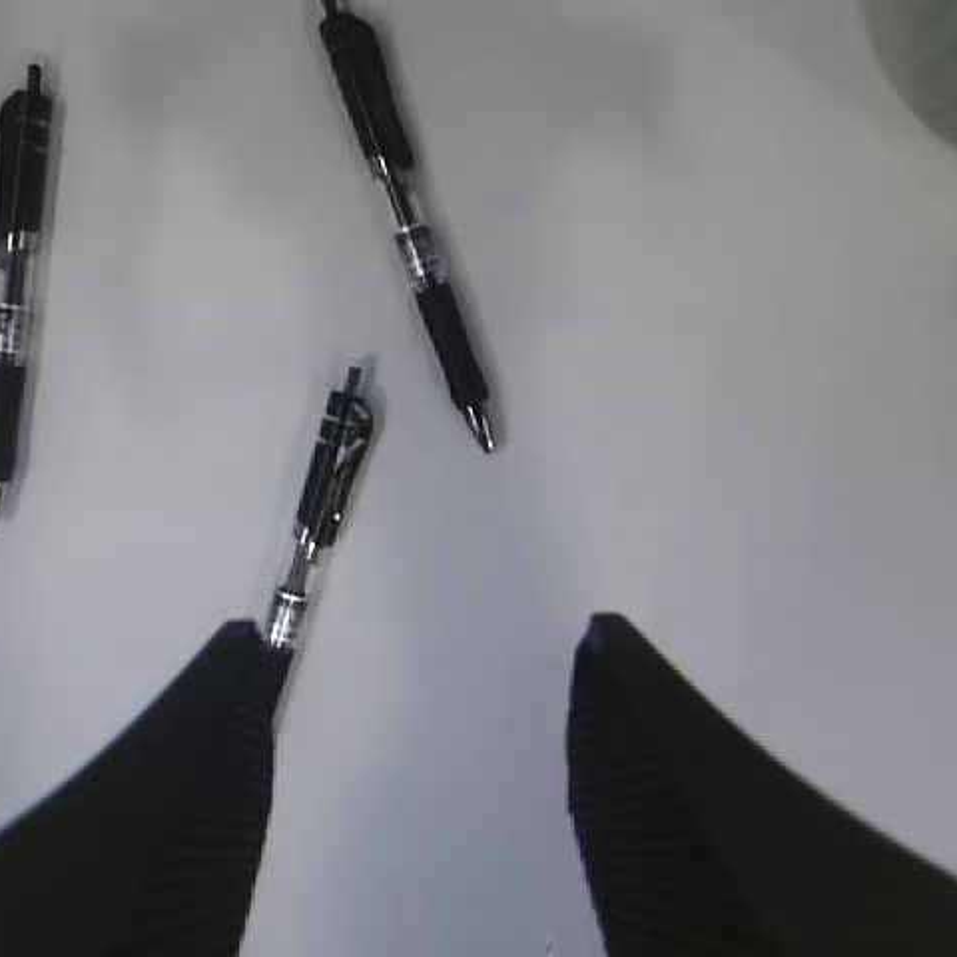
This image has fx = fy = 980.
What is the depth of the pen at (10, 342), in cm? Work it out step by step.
True size: about 14.2 cm
Opposite edges: (0, 510), (28, 68)
Size in the image = sqrt((28 - 0)^2 + (510 - 68)^2) = 443 px
Distance from the camera = focal length * true size / size in the image = 980 * 14.2 / 443 = 31.4 cm
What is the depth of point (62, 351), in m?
0.322
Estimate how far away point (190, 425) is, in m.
0.319
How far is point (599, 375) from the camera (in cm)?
30.2
